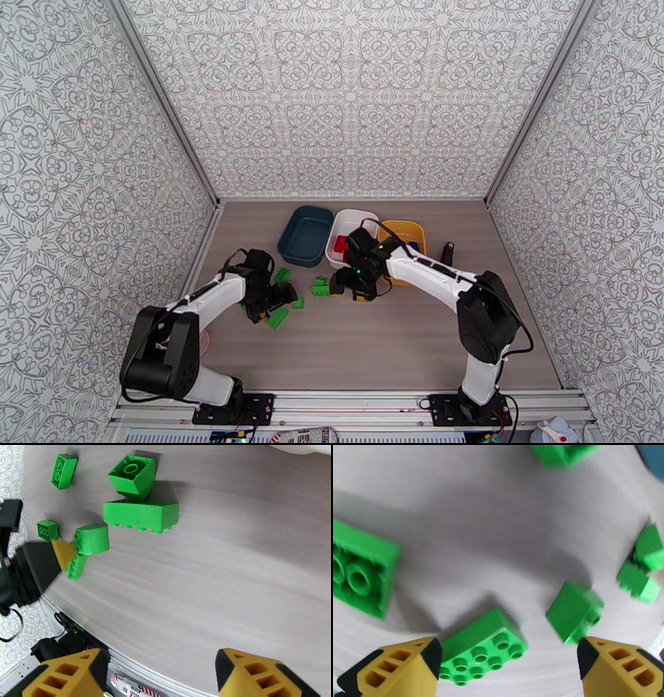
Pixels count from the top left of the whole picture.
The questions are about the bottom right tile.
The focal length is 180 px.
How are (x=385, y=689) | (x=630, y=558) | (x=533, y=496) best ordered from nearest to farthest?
1. (x=385, y=689)
2. (x=533, y=496)
3. (x=630, y=558)

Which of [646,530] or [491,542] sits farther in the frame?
[646,530]

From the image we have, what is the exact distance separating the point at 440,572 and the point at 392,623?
0.051 m

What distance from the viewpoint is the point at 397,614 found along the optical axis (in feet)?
0.285

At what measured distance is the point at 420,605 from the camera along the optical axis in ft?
0.292

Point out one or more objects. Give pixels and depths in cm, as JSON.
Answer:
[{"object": "green eight-stud plastic brick", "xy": [484, 646], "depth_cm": 9.0}, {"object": "smaller green brick", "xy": [573, 615], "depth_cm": 10.0}]

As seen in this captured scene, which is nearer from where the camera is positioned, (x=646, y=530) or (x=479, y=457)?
(x=479, y=457)

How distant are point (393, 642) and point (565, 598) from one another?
12.5 cm

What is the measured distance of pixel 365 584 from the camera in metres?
0.055

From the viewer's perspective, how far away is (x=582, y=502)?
0.294 feet

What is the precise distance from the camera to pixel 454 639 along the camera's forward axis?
9.9 centimetres

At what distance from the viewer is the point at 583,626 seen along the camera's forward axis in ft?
0.315

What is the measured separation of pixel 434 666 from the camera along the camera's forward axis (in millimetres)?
82

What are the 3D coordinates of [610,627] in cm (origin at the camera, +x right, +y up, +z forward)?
(13.2, -7.2, 17.2)

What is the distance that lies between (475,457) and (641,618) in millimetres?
324

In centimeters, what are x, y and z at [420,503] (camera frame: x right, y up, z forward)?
(-3.7, 2.9, 6.7)

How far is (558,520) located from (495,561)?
0.041 meters

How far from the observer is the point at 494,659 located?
9.7 centimetres
